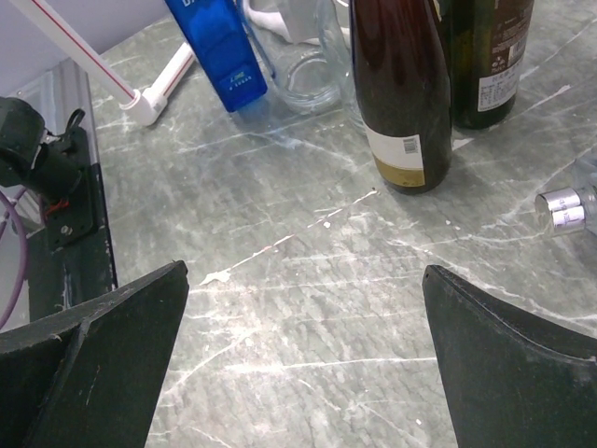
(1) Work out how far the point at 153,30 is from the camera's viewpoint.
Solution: 695 millimeters.
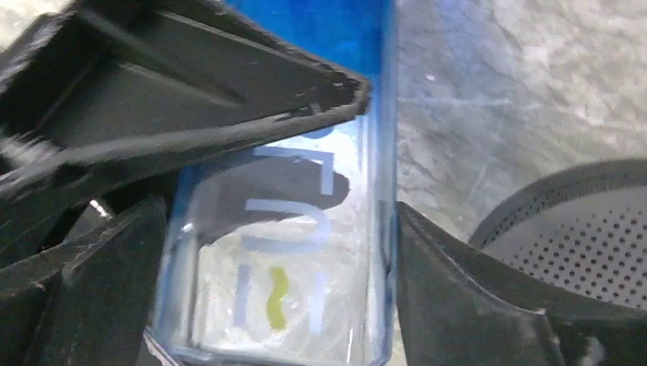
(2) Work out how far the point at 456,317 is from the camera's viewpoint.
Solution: 88 millimeters.
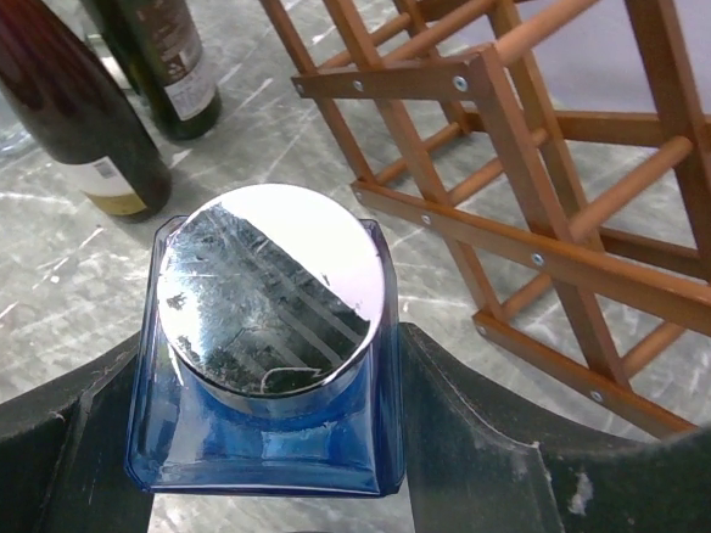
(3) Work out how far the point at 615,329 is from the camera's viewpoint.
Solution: 436 millimeters.
